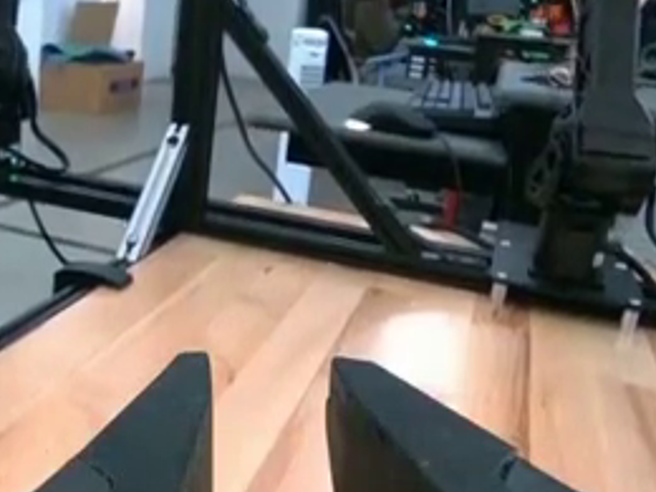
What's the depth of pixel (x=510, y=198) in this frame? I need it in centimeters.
~113 cm.

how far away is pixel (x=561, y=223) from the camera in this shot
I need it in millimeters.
~754 mm.

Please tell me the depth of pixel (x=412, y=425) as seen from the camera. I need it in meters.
~0.08 m.

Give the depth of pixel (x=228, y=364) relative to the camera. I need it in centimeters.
~56 cm.

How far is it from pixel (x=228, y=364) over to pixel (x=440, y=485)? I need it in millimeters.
~494 mm.

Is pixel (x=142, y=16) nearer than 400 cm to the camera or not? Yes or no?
No.

